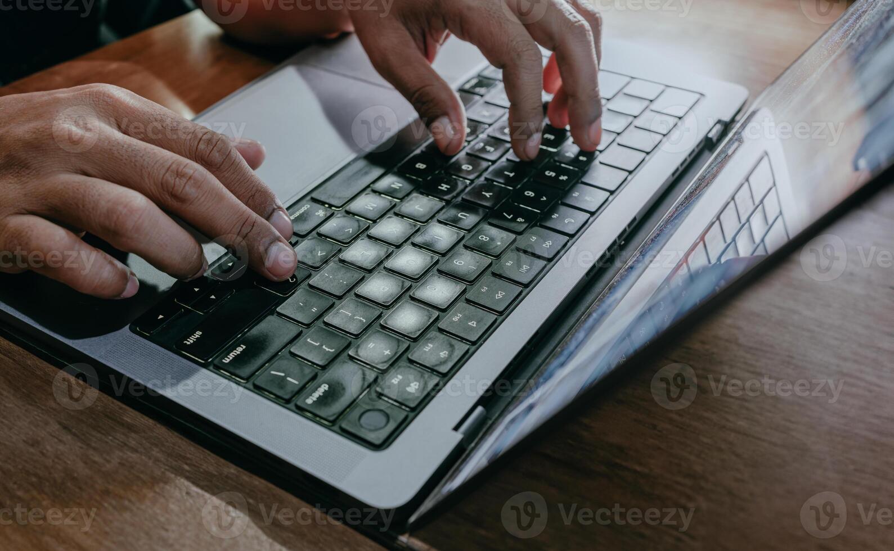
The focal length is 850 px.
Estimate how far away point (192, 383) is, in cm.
29.5
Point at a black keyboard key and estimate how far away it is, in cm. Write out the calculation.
Position in the image: (225, 323)
Edge pixels: (185, 353), (271, 293)
Apparent size = sqrt((271 - 185)^2 + (353 - 293)^2) = 105 px
Physical size: about 3.9 cm
Distance = focal length * physical size / apparent size = 850 * 3.9 / 105 = 31.6 cm
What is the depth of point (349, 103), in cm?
45.6
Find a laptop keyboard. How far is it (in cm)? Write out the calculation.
Position in the image: (408, 263)
Edge pixels: (225, 375), (695, 94)
Apparent size = sqrt((695 - 225)^2 + (375 - 94)^2) = 548 px
Physical size: about 21.5 cm
Distance = focal length * physical size / apparent size = 850 * 21.5 / 548 = 33.3 cm
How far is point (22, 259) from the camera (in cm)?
32.7
